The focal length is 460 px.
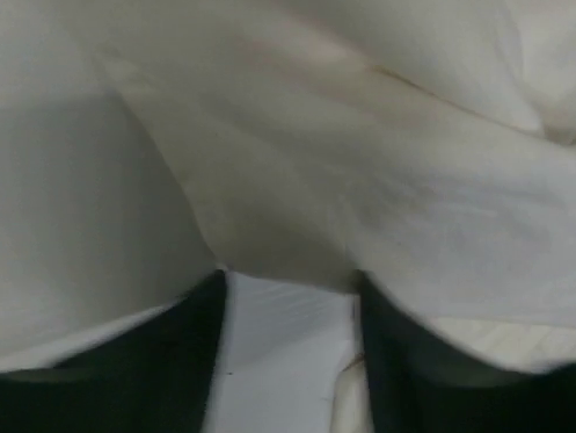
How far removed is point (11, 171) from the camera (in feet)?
0.362

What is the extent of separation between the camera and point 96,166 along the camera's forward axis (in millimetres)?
118

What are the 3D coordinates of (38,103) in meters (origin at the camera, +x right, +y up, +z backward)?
(-0.057, 0.026, -0.107)

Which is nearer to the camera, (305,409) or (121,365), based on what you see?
(121,365)

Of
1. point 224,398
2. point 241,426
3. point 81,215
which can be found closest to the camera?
point 224,398

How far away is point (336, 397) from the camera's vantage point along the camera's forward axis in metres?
0.208

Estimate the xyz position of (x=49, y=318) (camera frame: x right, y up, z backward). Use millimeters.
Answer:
(-68, -29, -131)

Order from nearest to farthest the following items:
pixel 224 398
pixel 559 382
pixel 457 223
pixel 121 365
pixel 559 382
pixel 121 365
pixel 224 398
pixel 457 223

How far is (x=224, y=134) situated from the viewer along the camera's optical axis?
0.119m

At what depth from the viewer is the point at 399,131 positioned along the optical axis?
0.120 metres

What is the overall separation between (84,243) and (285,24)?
0.256 ft

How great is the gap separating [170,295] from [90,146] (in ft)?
0.172

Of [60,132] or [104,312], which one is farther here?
[104,312]

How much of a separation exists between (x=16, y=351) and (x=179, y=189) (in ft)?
0.213

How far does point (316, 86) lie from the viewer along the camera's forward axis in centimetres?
11.5

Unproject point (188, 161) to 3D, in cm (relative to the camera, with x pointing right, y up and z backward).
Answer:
(-2.7, 1.5, -12.4)

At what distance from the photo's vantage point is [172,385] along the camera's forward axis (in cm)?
6.5

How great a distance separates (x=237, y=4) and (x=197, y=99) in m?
0.024

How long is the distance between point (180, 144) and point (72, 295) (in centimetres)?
5.4

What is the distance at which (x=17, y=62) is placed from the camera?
10.2 centimetres

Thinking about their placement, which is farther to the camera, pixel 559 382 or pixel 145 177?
pixel 145 177

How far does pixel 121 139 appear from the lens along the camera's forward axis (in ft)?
0.387

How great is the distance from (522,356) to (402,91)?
0.684ft
